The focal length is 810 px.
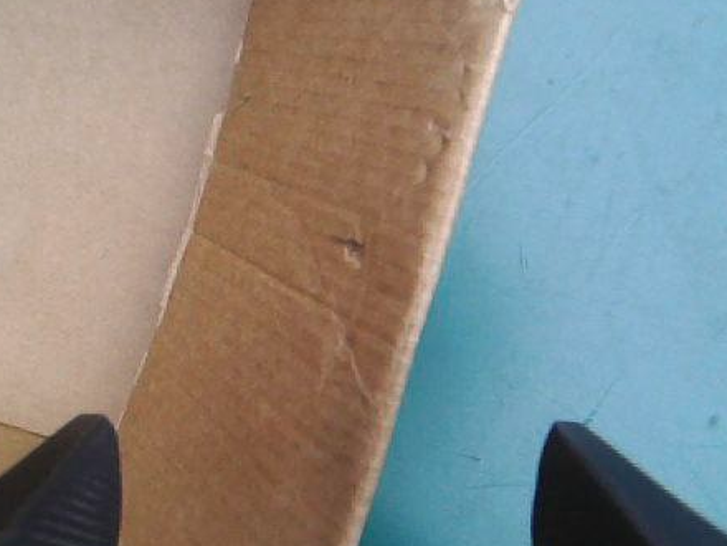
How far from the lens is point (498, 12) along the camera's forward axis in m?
0.14

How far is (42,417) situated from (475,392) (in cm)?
13.9

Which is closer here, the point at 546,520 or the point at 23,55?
the point at 546,520

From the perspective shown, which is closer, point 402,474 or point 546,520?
point 546,520

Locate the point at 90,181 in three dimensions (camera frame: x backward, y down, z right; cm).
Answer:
(-25.4, -2.9, -8.6)

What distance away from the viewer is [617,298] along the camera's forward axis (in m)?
0.25

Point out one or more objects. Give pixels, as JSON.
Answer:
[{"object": "tray", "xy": [346, 151]}]

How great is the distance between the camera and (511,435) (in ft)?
0.85

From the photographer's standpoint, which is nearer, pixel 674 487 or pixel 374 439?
pixel 374 439

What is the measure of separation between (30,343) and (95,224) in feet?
0.14

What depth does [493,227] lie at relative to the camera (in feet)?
0.83

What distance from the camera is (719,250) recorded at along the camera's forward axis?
0.828 feet

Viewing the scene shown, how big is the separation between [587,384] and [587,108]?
0.08 metres

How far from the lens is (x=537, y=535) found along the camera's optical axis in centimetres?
12.1

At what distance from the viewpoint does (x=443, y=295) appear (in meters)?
0.26

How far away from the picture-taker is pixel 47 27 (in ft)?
0.82

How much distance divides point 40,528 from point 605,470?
0.07 m

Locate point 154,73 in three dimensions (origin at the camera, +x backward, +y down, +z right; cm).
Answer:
(-25.1, -6.2, -6.5)
